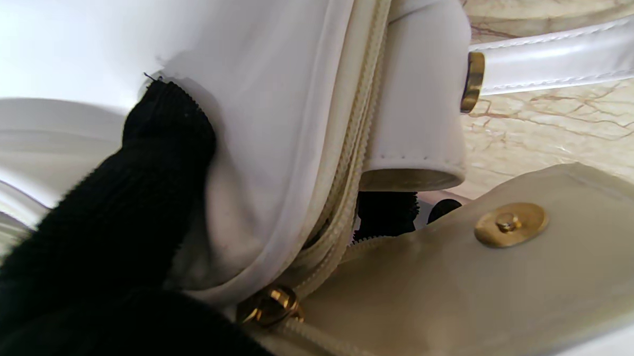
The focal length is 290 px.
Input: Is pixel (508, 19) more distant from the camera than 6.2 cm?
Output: yes
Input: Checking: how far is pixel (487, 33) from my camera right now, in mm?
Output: 133 mm
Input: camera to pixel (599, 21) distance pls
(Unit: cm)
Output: 10.9 cm
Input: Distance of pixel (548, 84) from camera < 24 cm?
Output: yes
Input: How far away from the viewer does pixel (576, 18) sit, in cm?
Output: 11.0 cm
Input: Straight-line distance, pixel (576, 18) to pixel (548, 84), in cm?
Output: 3.3 cm
